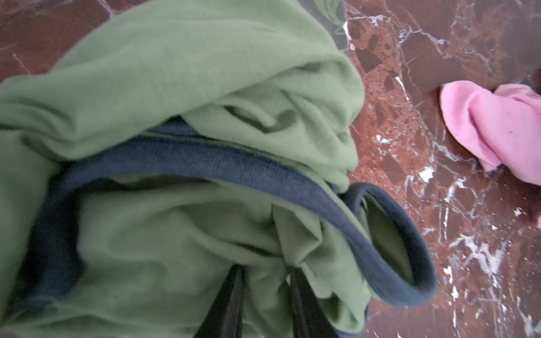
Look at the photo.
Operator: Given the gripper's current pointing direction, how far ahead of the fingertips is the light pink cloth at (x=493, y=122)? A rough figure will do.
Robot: 14 cm
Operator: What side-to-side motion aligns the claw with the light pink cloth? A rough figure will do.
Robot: 25 cm to the right
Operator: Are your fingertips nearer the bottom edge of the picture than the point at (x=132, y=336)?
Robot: no
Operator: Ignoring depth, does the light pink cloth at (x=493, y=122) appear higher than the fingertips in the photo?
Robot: yes
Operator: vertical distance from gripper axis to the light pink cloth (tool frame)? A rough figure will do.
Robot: 4 cm up
